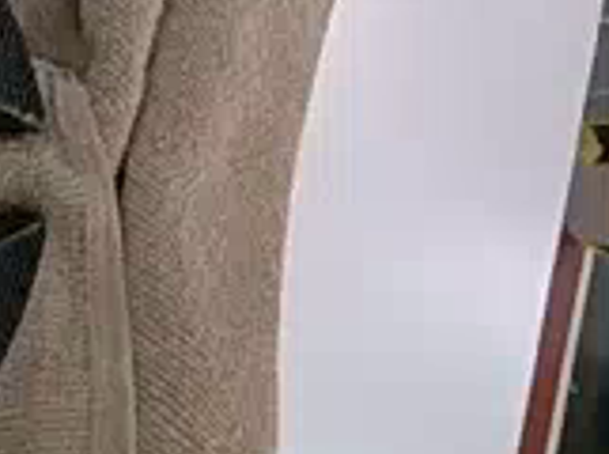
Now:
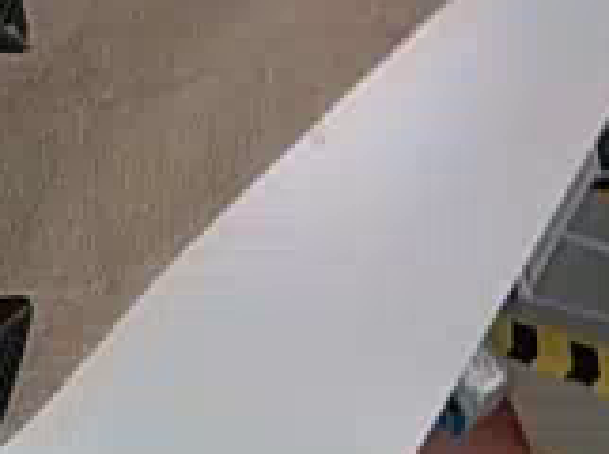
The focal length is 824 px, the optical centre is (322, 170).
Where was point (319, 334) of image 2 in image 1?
[426, 181]
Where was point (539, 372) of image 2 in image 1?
hidden
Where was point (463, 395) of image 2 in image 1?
hidden
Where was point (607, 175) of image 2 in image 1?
out of view
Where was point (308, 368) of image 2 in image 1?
[425, 226]
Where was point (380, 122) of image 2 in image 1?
out of view
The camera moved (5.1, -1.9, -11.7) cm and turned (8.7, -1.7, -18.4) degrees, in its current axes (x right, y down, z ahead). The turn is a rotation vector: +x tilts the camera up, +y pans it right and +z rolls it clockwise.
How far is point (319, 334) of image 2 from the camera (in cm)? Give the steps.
In image 1: (426, 181)
Lens distortion: small
With the camera's turn undone = (426, 181) rotated by (-8.7, 1.7, 18.4) degrees = (423, 343)
Parallax in x = 423 - 319 = 104 px
Pixels from centre = 423 - 322 = 101 px
Depth = (focal length * move right - pixels from centre * move ahead) / parallax = (824 * 5.1 - 101 * (-11.7)) / 104 = (4202.4 - (-1181.7)) / 104 = 5384.1 / 104 = 51.8 cm
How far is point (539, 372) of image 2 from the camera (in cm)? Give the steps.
In image 1: hidden, so can't triangulate
Estimated depth: about 240.4 cm
